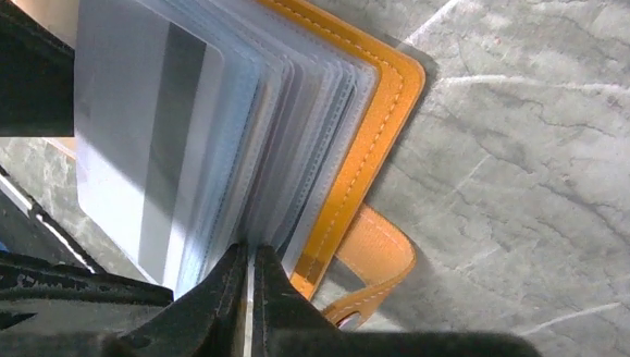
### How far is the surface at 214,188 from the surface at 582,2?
About 89 millimeters.

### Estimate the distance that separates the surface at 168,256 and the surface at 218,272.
About 37 millimeters.

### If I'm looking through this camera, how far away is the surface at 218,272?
About 112 millimeters.

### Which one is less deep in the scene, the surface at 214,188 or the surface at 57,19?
The surface at 214,188.

